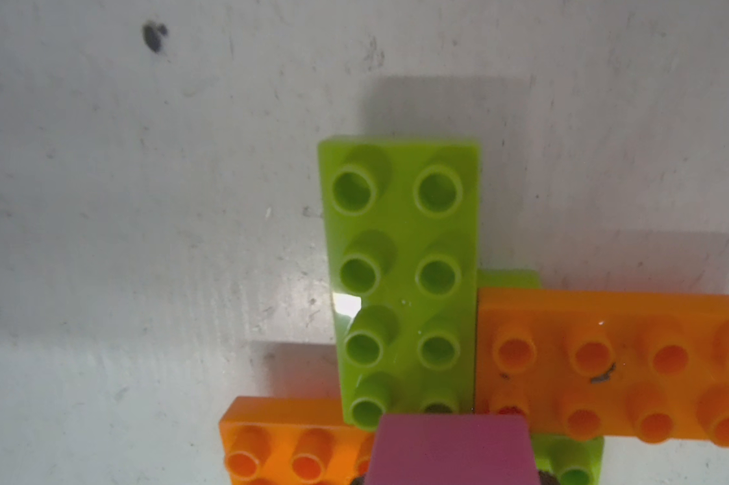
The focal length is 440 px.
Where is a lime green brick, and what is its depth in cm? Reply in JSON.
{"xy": [404, 277], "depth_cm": 9.5}
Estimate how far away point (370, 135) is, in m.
0.103
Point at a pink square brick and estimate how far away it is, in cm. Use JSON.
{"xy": [449, 473], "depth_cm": 8.1}
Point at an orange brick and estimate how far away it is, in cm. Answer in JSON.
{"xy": [624, 364], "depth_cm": 9.9}
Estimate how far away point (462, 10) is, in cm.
9.4
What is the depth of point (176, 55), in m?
0.099
